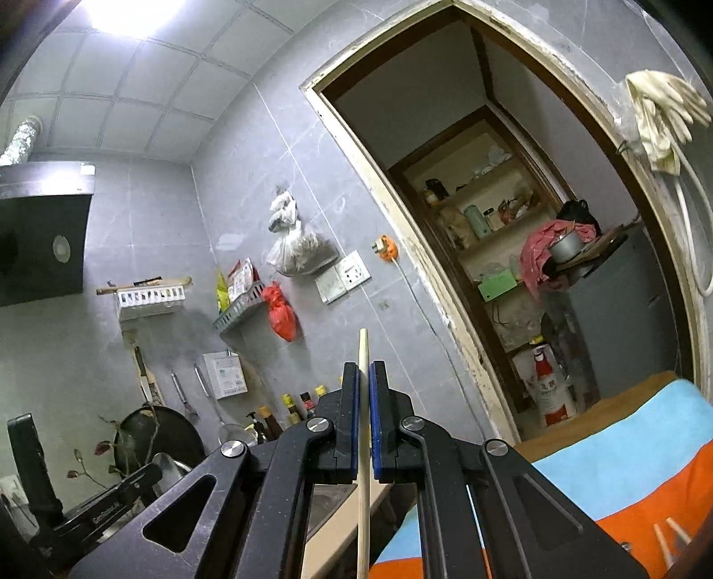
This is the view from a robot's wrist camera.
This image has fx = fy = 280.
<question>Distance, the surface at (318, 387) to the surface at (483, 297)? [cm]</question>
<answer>128</answer>
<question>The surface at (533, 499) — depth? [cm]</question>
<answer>4</answer>
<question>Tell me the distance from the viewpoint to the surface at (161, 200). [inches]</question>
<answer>38</answer>
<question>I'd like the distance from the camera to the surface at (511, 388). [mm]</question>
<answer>1686</answer>
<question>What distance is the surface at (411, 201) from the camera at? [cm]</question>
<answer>192</answer>
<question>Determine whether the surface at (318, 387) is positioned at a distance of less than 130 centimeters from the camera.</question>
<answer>Yes</answer>
